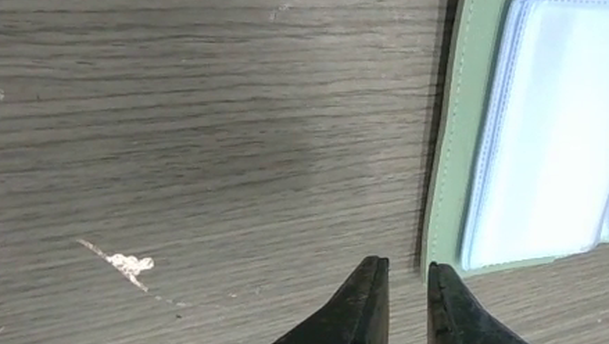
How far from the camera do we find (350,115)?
16.8 centimetres

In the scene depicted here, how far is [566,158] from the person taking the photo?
18.5 cm

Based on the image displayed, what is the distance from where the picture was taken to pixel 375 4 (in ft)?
0.51

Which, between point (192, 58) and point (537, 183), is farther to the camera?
point (537, 183)

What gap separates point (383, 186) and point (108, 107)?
0.08m

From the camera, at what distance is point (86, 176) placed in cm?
15.4

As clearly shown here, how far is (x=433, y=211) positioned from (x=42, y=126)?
11.0 centimetres

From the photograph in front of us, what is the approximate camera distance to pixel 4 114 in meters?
0.14

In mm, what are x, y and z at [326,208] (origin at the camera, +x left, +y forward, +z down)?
(-7, 180, 11)

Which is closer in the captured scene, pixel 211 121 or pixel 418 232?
pixel 211 121

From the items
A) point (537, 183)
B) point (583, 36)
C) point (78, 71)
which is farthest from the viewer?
point (537, 183)

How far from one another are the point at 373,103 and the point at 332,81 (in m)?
0.01

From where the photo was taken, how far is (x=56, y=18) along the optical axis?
0.14 m

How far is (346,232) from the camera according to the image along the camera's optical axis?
7.33 inches

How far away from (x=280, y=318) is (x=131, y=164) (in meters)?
0.07

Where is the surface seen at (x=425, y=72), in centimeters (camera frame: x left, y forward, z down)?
(-3.5, 16.9, -2.8)

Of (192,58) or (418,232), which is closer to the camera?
(192,58)

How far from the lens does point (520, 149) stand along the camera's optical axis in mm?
180

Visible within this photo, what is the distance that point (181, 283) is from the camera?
176mm

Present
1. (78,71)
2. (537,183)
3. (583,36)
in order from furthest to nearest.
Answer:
1. (537,183)
2. (583,36)
3. (78,71)

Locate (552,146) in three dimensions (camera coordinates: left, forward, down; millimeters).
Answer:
(-79, 181, -8)
